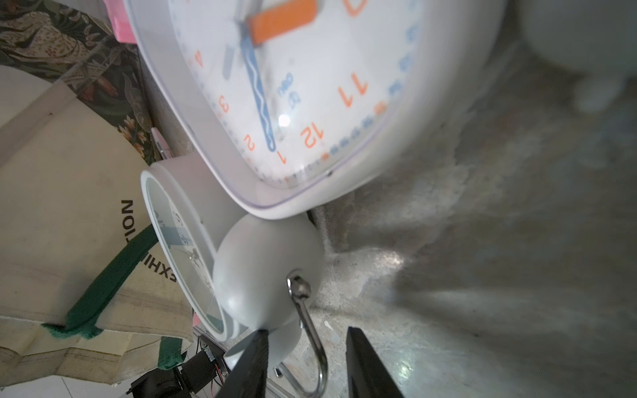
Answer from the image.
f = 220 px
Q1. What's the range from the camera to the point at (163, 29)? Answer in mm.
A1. It's about 99 millimetres away.

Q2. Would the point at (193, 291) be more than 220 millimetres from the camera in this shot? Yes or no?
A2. no

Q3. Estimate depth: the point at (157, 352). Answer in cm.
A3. The camera is 28.8 centimetres from the point at (157, 352).

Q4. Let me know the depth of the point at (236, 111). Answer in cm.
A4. It's 9.1 centimetres away.

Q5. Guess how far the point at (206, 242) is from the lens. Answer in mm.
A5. 98 millimetres.

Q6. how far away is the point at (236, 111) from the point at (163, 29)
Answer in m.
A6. Approximately 0.051 metres.

